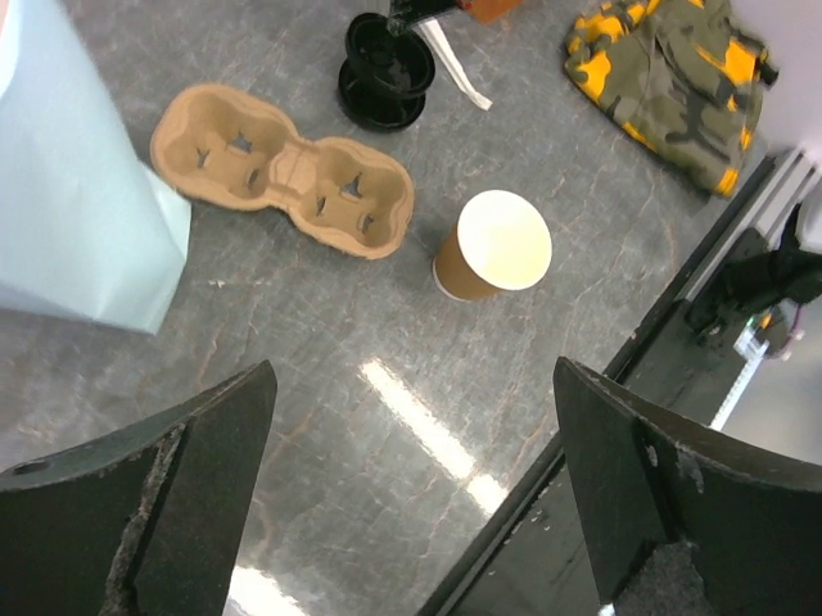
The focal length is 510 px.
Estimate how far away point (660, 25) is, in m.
0.658
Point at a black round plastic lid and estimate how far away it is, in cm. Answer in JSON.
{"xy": [375, 112], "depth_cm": 49.6}
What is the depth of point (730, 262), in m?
0.631
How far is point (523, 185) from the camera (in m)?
0.563
